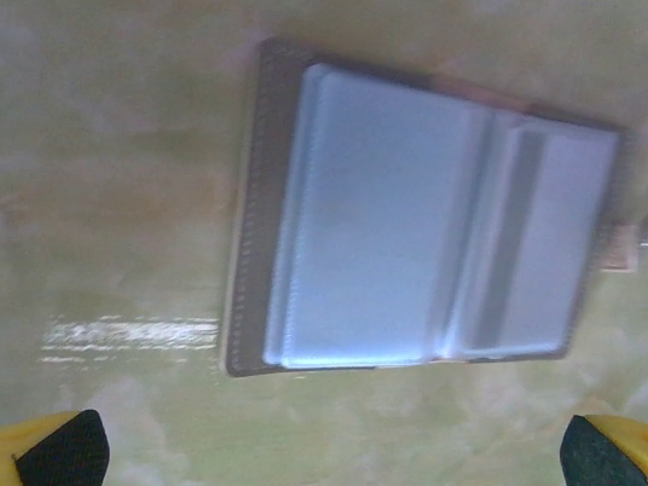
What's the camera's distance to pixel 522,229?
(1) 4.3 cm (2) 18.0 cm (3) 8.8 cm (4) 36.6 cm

(2)

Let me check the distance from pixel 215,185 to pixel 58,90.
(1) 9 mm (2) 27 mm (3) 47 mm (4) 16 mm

(3)

